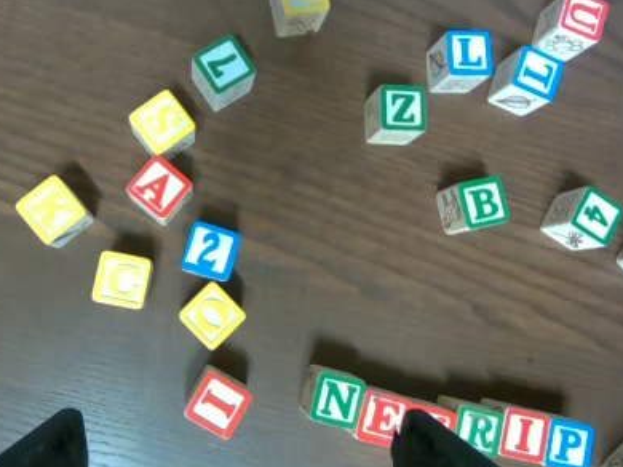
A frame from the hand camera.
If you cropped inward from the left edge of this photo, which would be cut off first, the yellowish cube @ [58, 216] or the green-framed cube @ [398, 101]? the yellowish cube
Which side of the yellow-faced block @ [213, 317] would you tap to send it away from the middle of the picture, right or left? right
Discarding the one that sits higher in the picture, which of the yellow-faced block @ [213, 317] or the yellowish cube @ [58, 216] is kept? the yellow-faced block
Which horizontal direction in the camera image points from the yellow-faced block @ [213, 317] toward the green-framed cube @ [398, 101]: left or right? right
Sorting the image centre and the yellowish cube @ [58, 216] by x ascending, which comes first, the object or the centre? the object
